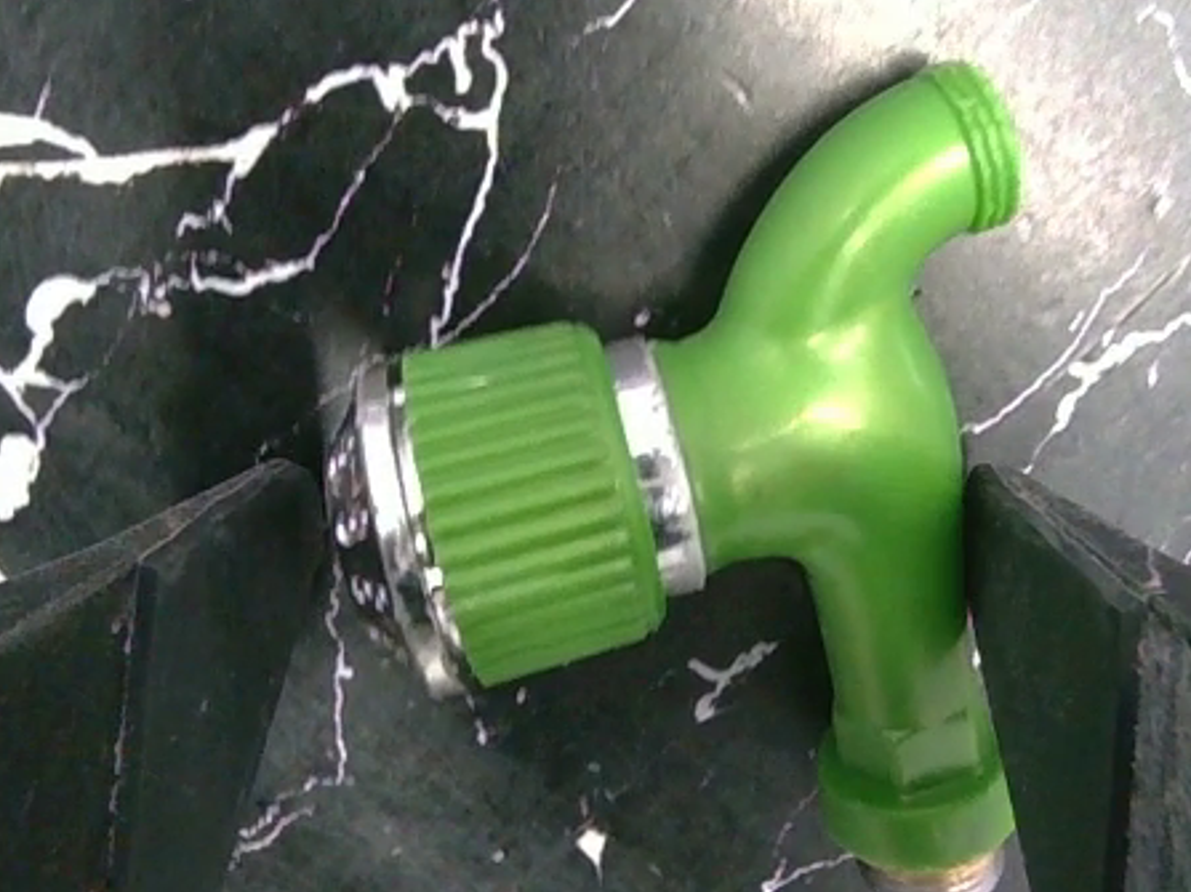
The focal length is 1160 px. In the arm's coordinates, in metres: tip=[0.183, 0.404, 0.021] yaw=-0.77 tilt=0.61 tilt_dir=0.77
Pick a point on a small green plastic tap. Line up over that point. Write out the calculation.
Small green plastic tap: pixel (630, 464)
Going straight down, the gripper lands at: (631, 491)
Gap right in the image ≈ 0.001 m
Gap up in the image ≈ 0.013 m
Image right, in the arm's axes = (cos(yaw), sin(yaw)) = (cos(-0.77), sin(-0.77)) = (0.718, -0.696)
Image up, in the arm's axes = (-sin(yaw), cos(yaw)) = (0.696, 0.718)
Move = gap right * image right + gap up * image up = 0.001 * (0.718, -0.696) + 0.013 * (0.696, 0.718) = (0.010, 0.009) m
Target = tip + move = (0.183, 0.404) + (0.010, 0.009) = (0.193, 0.413) m
Length of the move = sqrt(0.010^2 + 0.009^2) = 0.013 m
Already lined up (within 0.02 m)? 0.013 < 0.02, so yes
